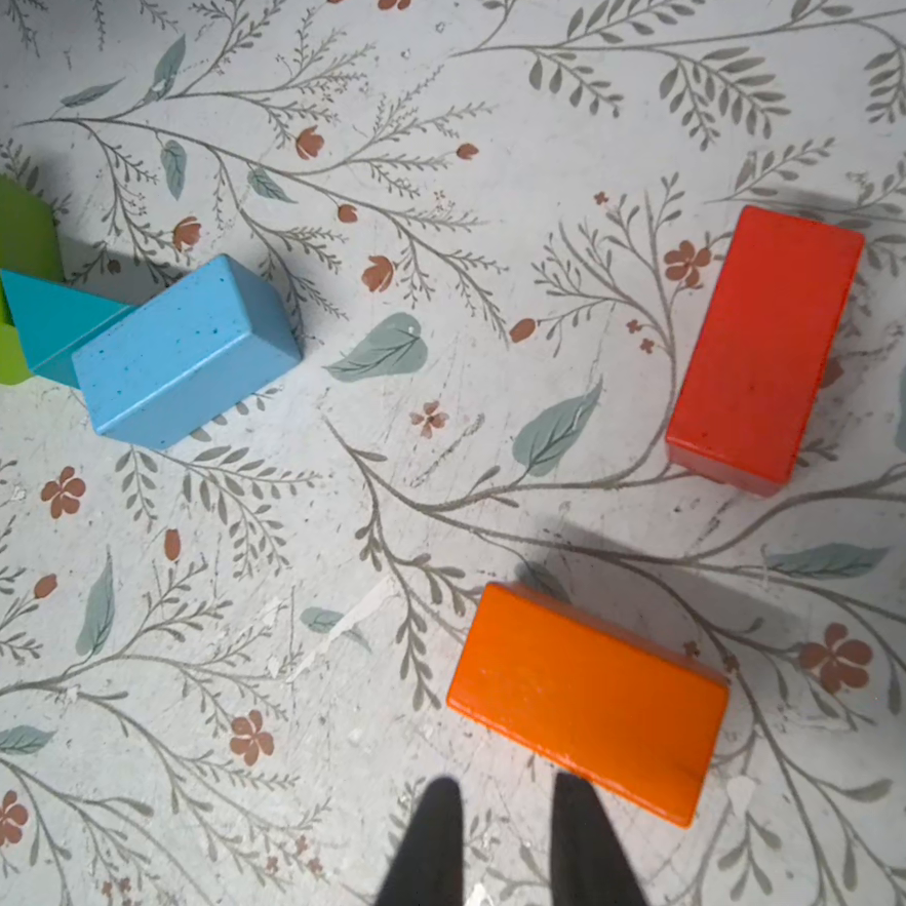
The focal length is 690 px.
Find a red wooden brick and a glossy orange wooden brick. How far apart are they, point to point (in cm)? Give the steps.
Red wooden brick: pixel (745, 401), depth ≈ 16.2 cm
Glossy orange wooden brick: pixel (567, 683), depth ≈ 15.9 cm
Difference in the image plane ≈ 7.4 cm
Depth difference = 16.2 − 15.9 = 0.3 cm
Distance = √(difference in the image plane² + depth difference²) = √(7.4² + 0.3²) = 7.4 cm
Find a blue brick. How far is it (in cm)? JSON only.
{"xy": [198, 350], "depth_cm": 20.1}
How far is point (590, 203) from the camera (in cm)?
21.4
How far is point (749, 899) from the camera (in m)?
0.166
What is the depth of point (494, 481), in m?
0.203
